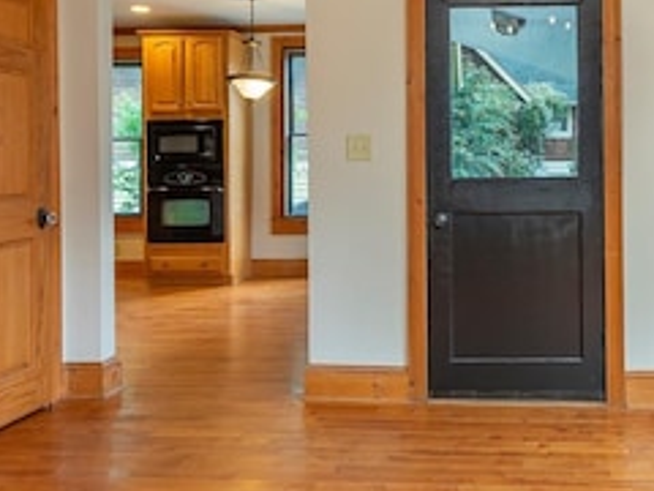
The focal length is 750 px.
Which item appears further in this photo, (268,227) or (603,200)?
(268,227)

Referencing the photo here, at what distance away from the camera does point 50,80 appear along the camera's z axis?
3.83 m

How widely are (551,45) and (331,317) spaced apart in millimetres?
1634

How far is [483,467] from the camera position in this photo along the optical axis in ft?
9.18

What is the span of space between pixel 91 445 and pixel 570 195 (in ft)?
7.39

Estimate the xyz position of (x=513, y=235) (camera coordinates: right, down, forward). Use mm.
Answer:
(880, -45, 3401)

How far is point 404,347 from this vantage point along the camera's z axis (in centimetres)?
356

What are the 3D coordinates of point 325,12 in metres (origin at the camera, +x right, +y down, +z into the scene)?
(0.02, -1.09, 3.51)

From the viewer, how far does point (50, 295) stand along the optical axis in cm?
390

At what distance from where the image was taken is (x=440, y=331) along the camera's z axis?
11.6ft

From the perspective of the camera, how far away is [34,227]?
12.5 ft

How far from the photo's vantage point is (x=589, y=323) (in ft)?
11.0

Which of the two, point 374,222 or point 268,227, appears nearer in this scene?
point 374,222

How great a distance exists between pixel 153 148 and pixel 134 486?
530 cm

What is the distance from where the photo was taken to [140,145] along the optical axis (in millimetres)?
8123

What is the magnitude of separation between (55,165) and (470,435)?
2.29 metres

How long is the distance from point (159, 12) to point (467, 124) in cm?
472

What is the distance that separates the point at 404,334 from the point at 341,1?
157 cm

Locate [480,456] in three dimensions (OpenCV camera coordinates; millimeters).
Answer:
(612, 809, 2902)

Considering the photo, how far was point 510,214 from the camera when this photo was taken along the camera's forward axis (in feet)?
11.1
